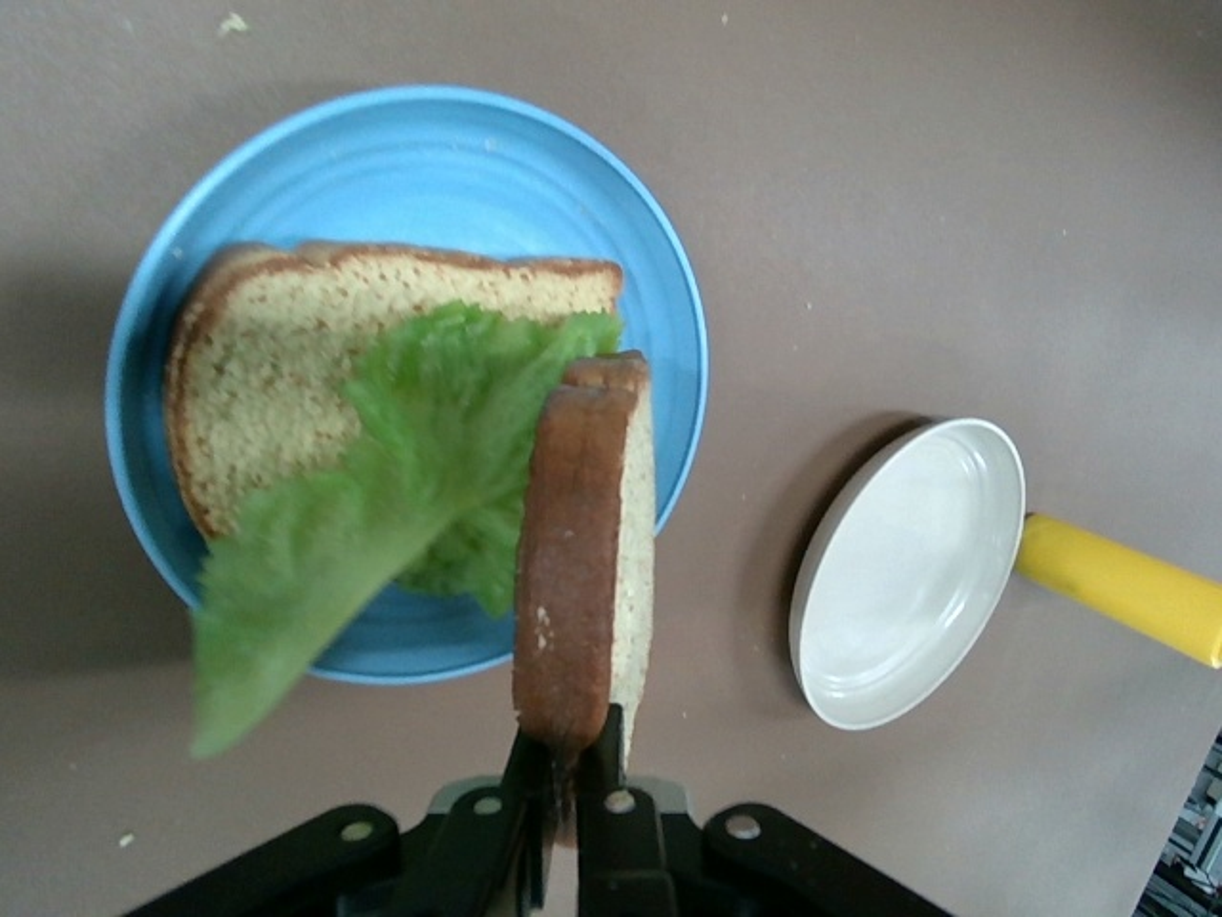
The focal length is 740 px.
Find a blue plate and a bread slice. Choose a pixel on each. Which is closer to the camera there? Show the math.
Blue plate: at (443, 167), depth ~ 23.6 cm
Bread slice: at (583, 639), depth ~ 12.0 cm
Depths: 12.0 < 23.6
Closer: bread slice
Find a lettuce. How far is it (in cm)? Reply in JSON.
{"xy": [417, 507], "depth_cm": 20.8}
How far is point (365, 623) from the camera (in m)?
0.27
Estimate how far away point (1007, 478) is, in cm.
46.9
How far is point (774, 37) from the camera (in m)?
0.30
